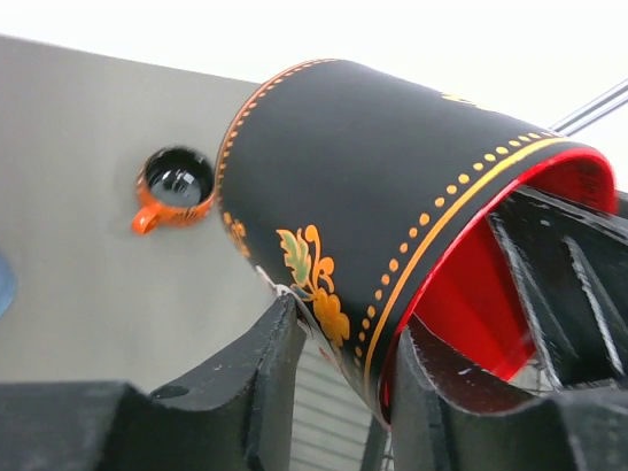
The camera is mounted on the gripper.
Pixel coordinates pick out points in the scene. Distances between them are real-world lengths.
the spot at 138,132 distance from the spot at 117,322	9 inches
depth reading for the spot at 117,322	18 inches
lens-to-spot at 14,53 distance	20 inches
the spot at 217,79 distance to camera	23 inches
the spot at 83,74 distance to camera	21 inches
